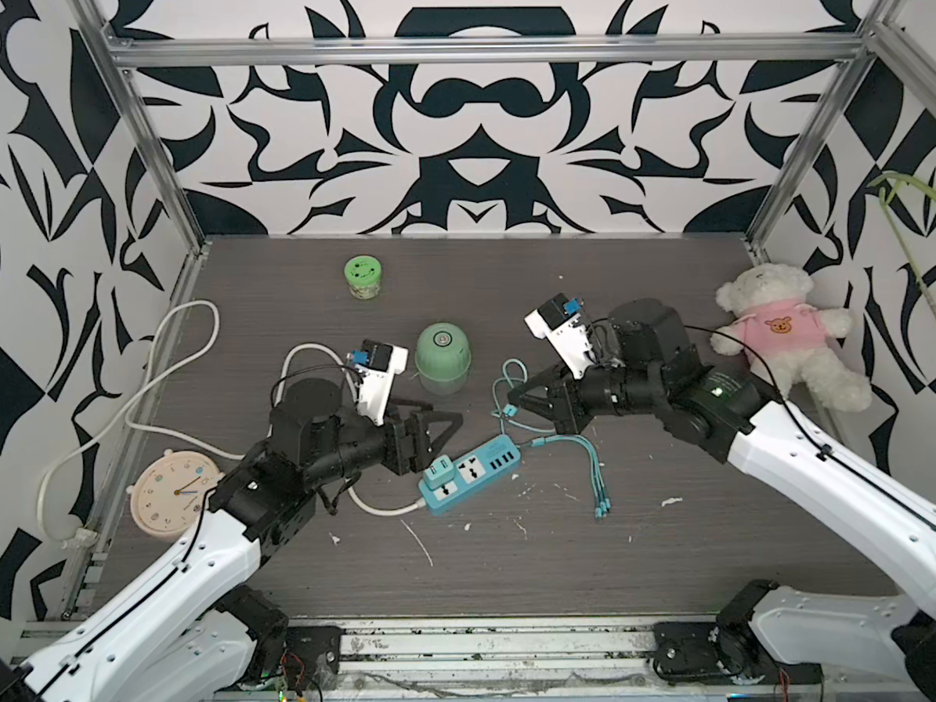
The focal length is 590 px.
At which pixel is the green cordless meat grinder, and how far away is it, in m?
(444, 356), 0.924 m
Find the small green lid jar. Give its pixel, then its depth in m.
(362, 272), 1.098 m
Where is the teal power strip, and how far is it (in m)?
(490, 459), 0.894 m
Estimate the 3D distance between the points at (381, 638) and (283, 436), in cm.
37.6
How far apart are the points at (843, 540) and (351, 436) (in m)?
0.462
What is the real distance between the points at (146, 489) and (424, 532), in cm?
40.9
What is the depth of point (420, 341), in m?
0.946
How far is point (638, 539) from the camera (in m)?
0.852
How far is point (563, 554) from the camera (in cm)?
84.2
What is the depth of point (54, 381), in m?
0.846
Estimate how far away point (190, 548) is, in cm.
50.9
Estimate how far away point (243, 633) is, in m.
0.629
